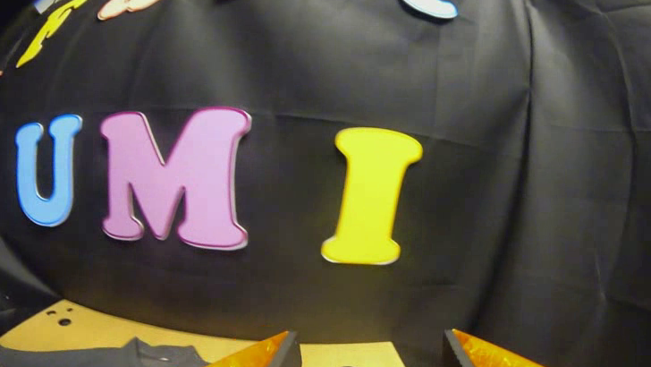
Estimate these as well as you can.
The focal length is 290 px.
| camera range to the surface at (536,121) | 520 mm |
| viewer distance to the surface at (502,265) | 542 mm |
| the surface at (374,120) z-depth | 529 mm |
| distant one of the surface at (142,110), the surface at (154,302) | the surface at (154,302) |
